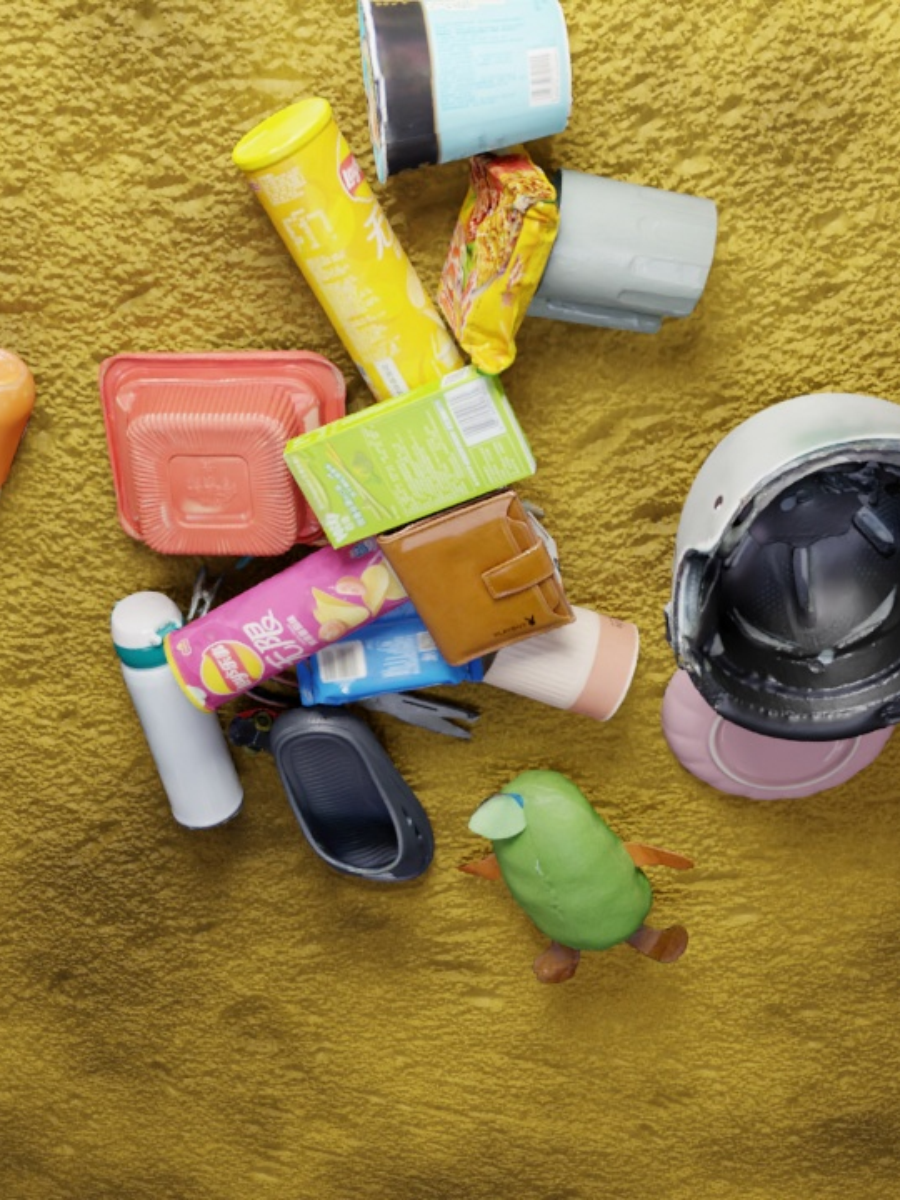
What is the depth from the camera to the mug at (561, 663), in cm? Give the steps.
Opposite edges: (495, 653), (626, 695)
Physical size across the view ≈ 11.0 cm
Size in the image = √((626 - 495)² + (695 - 653)²) = 138 px
Focal length ≈ 1530 px
Distance from the camera = focal length · physical size / size in the image = 1530 · 11.0 / 138 = 122.0 cm
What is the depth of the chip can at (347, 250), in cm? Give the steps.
Opposite edges: (273, 113), (420, 387)
Physical size across the view ≈ 21.0 cm
Size in the image = √((420 - 273)² + (387 - 113)²) = 311 px
Distance from the camera = focal length · physical size / size in the image = 1530 · 21.0 / 311 = 103.3 cm
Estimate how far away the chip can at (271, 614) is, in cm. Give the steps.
Opposite edges: (178, 680), (387, 562)
Physical size across the view ≈ 18.5 cm
Size in the image = √((387 - 178)² + (680 - 562)²) = 240 px
Distance from the camera = focal length · physical size / size in the image = 1530 · 18.5 / 240 = 117.9 cm
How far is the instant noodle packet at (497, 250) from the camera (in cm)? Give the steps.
Opposite edges: (525, 154), (470, 363)
Physical size across the view ≈ 14.1 cm
Size in the image = √((525 - 470)² + (363 - 154)²) = 216 px
Distance from the camera = focal length · physical size / size in the image = 1530 · 14.1 / 216 = 99.9 cm
